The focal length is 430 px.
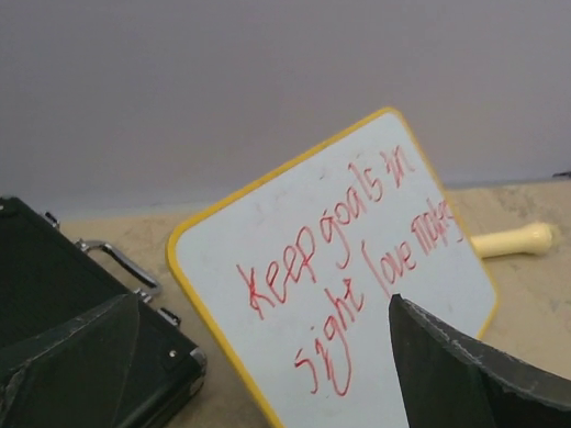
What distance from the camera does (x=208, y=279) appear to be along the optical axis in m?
0.301

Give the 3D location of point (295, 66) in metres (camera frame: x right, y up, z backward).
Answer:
(0.013, 0.177, -0.524)

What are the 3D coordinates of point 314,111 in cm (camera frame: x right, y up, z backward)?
(3.9, 13.6, -57.9)

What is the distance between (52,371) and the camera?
3.56 inches

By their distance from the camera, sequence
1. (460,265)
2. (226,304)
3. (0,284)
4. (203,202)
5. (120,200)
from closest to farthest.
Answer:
(226,304) → (0,284) → (460,265) → (120,200) → (203,202)

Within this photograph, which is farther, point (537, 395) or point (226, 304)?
point (226, 304)

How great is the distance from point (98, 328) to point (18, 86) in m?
0.421

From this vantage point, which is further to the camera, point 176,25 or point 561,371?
point 561,371

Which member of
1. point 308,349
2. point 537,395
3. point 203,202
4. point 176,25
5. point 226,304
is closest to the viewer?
point 537,395

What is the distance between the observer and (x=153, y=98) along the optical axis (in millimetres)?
492

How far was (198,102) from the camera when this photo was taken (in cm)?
51.4

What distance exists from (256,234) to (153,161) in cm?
26.9

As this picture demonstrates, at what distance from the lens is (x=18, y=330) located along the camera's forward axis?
0.347 metres

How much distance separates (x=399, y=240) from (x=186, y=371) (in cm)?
24.2

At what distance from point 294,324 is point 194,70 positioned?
31.0 cm

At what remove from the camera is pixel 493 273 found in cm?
60.3

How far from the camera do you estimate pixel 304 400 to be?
0.316m

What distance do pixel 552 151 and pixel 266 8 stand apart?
668mm

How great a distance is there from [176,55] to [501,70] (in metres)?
0.473

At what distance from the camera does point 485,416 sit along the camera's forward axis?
75mm

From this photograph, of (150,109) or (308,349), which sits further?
(150,109)

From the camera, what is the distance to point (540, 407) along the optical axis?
6.1 centimetres

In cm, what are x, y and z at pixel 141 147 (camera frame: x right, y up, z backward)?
(-17.7, 8.1, -52.9)
